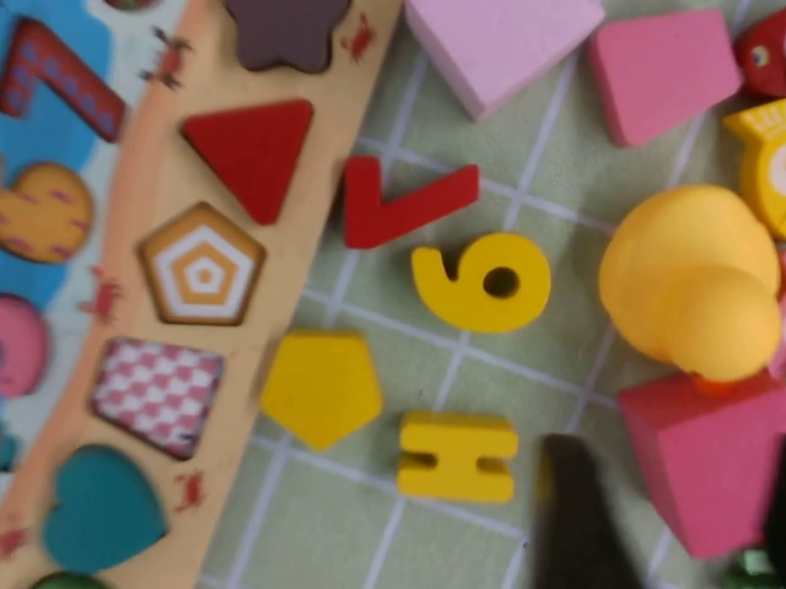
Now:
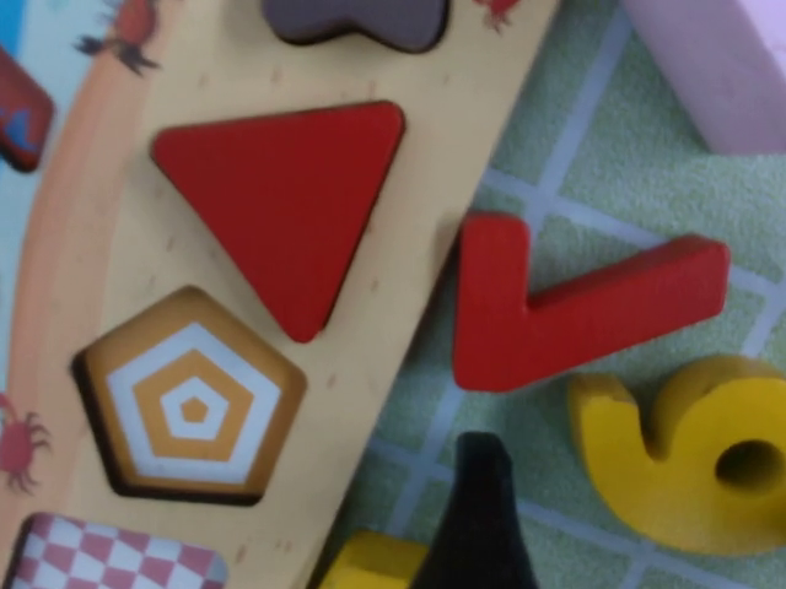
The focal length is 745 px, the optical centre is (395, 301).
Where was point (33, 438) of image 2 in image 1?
[112, 292]
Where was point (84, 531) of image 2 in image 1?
[141, 352]
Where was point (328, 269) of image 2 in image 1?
[275, 186]
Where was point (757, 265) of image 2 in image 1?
[504, 182]
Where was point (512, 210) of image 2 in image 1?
[374, 156]
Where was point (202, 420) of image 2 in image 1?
[209, 281]
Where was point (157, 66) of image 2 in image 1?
[182, 85]
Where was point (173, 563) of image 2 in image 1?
[194, 367]
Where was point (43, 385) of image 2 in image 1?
[120, 262]
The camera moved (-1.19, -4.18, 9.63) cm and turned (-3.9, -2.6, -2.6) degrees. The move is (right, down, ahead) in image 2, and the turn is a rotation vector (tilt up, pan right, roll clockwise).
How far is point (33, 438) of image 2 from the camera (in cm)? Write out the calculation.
In image 1: (112, 292)
Lens distortion: small
Without the rotation = (112, 292) rotated by (3.9, 2.6, 2.6) degrees = (151, 230)
Disparity in y = 230 - 438 = -208 px
Pixels from centre = 230 - 301 = -71 px
Depth = (focal length × move down - pixels from centre × move ahead) / disparity = (745 × (-4.18) - (-71) × 9.63) / (-208) = (-3114.1 - (-683.73)) / (-208) = -2430.37 / (-208) = 11.7 cm
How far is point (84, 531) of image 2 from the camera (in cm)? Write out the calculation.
In image 1: (141, 352)
Lens distortion: small
Without the rotation = (141, 352) rotated by (3.9, 2.6, 2.6) degrees = (178, 290)
Disparity in y = 290 - 531 = -241 px
Pixels from centre = 290 - 301 = -11 px
Depth = (focal length × move down - pixels from centre × move ahead) / disparity = (745 × (-4.18) - (-11) × 9.63) / (-241) = (-3114.1 - (-105.93)) / (-241) = -3008.17 / (-241) = 12.5 cm
